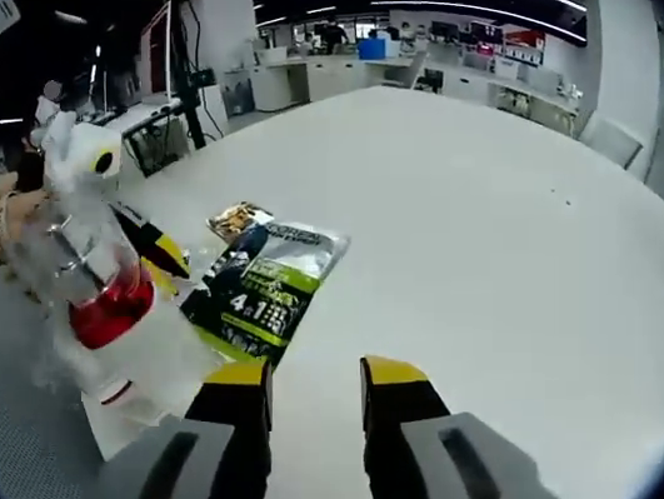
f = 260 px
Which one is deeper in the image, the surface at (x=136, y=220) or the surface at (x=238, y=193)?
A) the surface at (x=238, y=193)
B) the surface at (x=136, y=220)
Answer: A)
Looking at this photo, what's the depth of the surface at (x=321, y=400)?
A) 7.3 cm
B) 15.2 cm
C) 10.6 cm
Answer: B)
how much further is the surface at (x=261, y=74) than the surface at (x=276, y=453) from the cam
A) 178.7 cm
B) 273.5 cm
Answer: B)
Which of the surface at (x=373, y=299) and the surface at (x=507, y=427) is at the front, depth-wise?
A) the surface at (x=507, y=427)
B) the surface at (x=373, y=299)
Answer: A)
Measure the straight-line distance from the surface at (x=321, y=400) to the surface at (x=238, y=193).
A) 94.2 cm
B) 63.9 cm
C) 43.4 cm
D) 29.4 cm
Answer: D)
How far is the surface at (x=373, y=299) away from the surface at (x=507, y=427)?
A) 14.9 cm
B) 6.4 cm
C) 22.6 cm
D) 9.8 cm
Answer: A)
